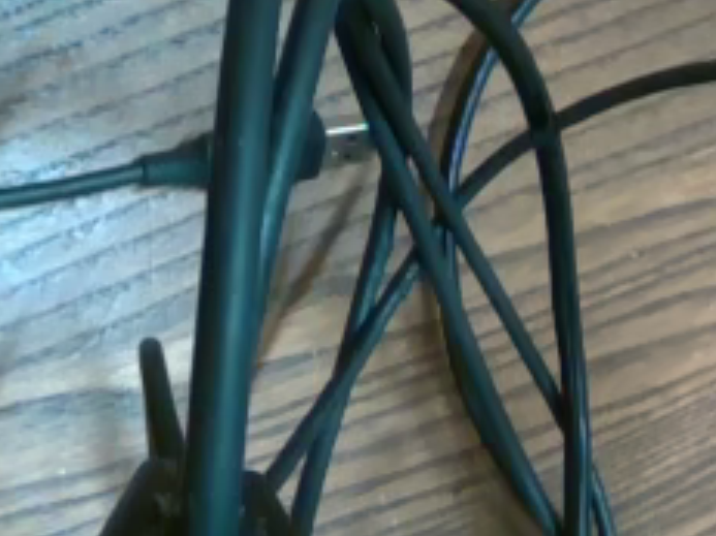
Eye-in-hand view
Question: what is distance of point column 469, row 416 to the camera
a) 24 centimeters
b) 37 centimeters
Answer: a) 24 centimeters

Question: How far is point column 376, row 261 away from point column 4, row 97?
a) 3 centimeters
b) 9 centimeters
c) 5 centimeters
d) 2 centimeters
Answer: b) 9 centimeters

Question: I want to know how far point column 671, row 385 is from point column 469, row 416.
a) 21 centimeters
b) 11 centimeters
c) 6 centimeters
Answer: c) 6 centimeters

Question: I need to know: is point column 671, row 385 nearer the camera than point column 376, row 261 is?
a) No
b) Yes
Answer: a) No

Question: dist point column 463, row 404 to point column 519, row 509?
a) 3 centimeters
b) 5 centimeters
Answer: a) 3 centimeters

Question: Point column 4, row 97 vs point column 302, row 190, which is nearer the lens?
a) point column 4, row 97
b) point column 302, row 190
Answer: a) point column 4, row 97

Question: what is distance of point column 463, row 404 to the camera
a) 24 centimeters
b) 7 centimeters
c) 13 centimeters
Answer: a) 24 centimeters

